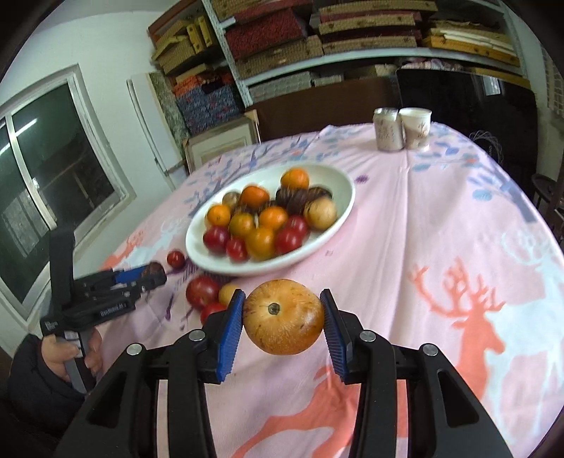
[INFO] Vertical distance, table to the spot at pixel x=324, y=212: 3 centimeters.
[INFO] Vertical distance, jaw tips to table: 7 centimeters.
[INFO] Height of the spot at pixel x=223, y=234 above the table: 3 centimeters.
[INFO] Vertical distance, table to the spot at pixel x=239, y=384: 0 centimeters.
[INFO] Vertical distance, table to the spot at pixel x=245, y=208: 3 centimeters.
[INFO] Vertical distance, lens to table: 17 centimeters.
